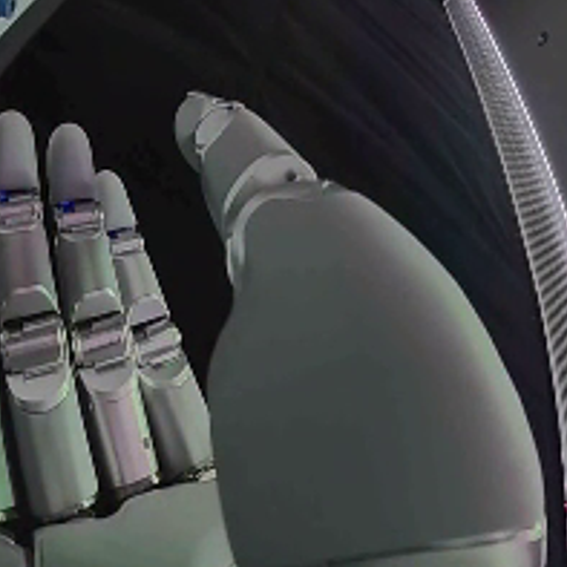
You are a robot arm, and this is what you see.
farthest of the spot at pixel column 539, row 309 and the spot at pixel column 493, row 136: the spot at pixel column 493, row 136
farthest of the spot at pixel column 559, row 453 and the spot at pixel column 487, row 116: the spot at pixel column 487, row 116
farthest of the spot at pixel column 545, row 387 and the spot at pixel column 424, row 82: the spot at pixel column 424, row 82
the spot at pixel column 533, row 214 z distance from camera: 154 centimeters
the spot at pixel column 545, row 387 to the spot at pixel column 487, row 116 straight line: 144 centimeters
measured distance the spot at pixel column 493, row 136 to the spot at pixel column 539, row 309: 96 centimeters
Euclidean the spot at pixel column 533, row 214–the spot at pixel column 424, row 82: 68 centimeters
